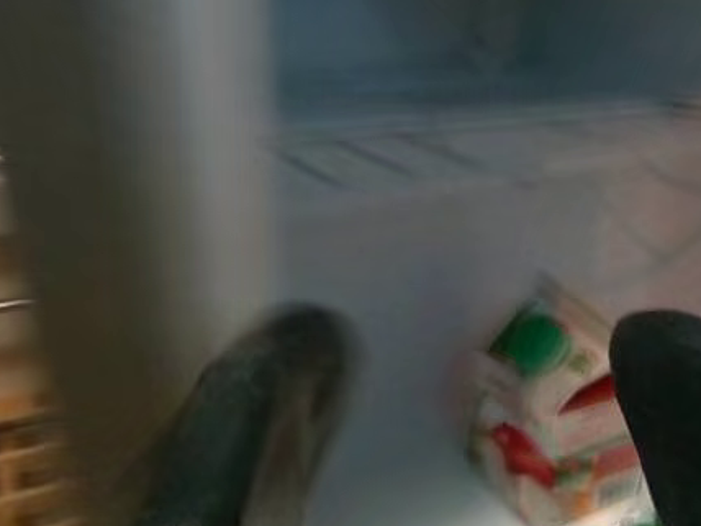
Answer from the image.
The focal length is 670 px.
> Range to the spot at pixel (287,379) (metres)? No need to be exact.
0.08 metres
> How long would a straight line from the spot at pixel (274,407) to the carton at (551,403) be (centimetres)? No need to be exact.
25 centimetres
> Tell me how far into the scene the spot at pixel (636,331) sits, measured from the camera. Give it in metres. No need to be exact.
0.09 metres
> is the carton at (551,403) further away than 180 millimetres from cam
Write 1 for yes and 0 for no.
1
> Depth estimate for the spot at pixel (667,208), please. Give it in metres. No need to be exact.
0.42 metres
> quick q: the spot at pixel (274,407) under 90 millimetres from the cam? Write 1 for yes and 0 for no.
1
